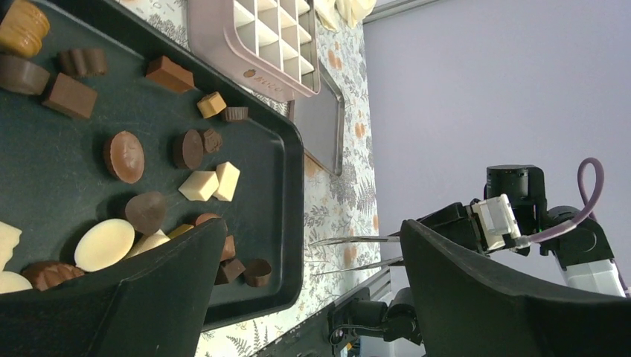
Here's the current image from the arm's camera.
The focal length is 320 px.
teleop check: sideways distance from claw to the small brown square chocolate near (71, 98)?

6.0 inches left

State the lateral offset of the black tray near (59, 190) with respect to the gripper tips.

6.5 inches left

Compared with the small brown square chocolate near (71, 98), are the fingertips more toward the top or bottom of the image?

bottom

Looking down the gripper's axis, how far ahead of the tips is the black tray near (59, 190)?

1.8 inches

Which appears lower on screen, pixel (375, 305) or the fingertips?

pixel (375, 305)

